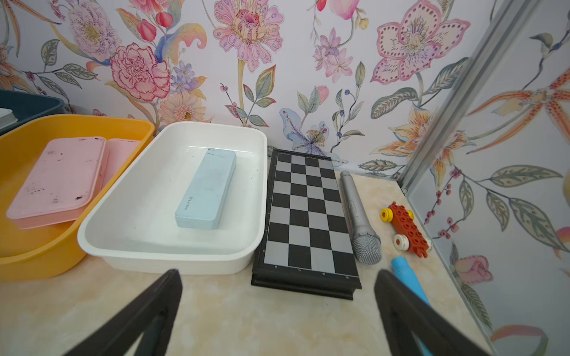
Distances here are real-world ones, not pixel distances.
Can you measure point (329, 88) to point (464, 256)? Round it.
~0.43 m
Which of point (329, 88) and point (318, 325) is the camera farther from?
point (329, 88)
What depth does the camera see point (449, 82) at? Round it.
~0.45 m
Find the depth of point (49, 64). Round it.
~0.54 m
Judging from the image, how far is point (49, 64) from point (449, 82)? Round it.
~1.02 m
